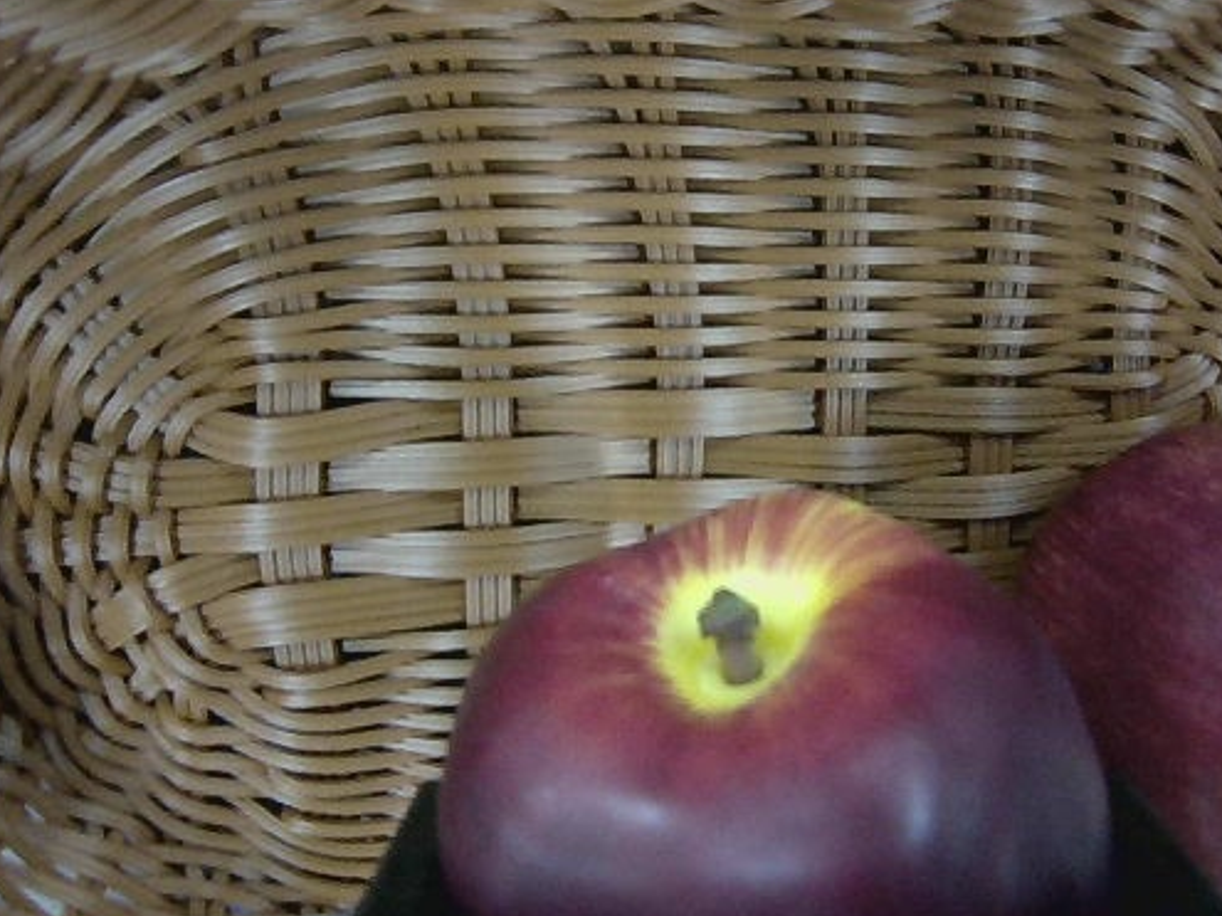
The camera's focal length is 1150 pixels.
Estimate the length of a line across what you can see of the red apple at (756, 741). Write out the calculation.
Physical size ≈ 7.4 cm
Edge pixels: (453, 741), (1089, 741)
Size in pixels = 1089 − 453 = 636 px
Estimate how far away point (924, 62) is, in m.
0.21
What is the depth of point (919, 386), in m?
0.22
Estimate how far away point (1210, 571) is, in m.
0.18
